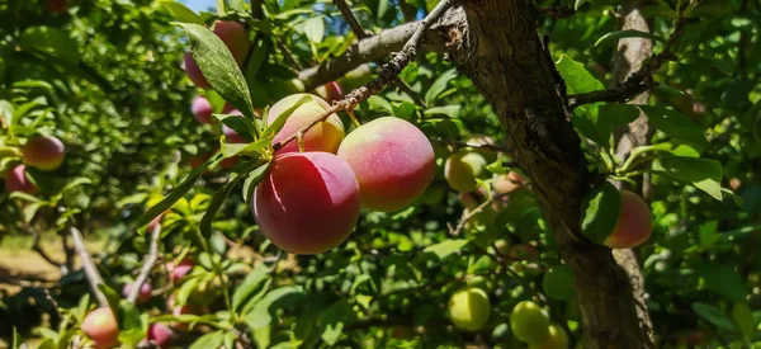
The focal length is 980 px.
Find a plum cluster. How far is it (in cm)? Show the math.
Pixel: (336, 175)
Endpoints: (251, 210), (426, 138)
Span in pixels = √((426 - 251)² + (210 - 138)²) = 189 px
Actual span ≈ 8.9 cm
Depth = focal length × actual span / span in pixels = 980 × 8.9 / 189 = 46.1 cm
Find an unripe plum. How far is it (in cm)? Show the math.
Pixel: (307, 202)
Endpoints: (258, 222), (355, 180)
Span in pixels = √((355 - 258)² + (222 - 180)²) = 106 px
Actual span ≈ 4.9 cm
Depth = focal length × actual span / span in pixels = 980 × 4.9 / 106 = 45.3 cm
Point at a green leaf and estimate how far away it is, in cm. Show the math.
Pixel: (220, 67)
Endpoints: (188, 23), (253, 118)
Span in pixels = √((253 - 188)² + (118 - 23)²) = 115 px
Actual span ≈ 5.2 cm
Depth = focal length × actual span / span in pixels = 980 × 5.2 / 115 = 44.3 cm
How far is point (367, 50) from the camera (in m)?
0.657
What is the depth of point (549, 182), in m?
0.570
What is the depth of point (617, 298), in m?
0.612
